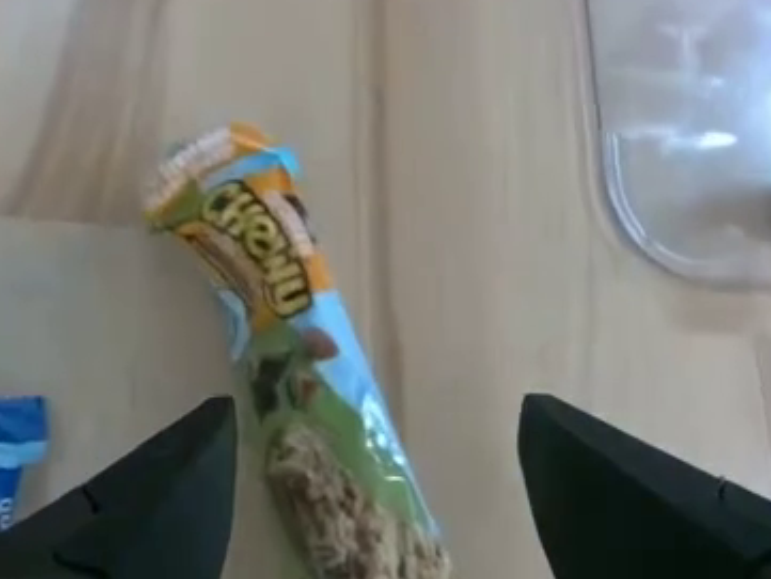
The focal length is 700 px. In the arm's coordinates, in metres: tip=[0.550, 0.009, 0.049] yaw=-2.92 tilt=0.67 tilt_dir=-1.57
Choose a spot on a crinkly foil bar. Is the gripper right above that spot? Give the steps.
Crinkly foil bar: at (317, 415)
Where the gripper would land: (355, 452)
Error right in the picture ≈ -0.008 m
Error up in the picture ≈ 0.007 m
Picture right, in the arm's axes = (cos(yaw), sin(yaw)) = (cos(-2.92), sin(-2.92)) = (-0.976, -0.220)
Picture up, in the arm's axes = (-sin(yaw), cos(yaw)) = (0.220, -0.976)
Move = error right × picture right + error up × picture up = -0.008 × (-0.976, -0.220) + 0.007 × (0.220, -0.976) = (0.009, -0.005) m
New position = tip + move = (0.550, 0.009) + (0.009, -0.005) = (0.559, 0.004) m
Distance to move = √(0.009² + (-0.005)²) = 0.010 m
Lined up (within 0.02 m)? 0.010 < 0.02, so yes
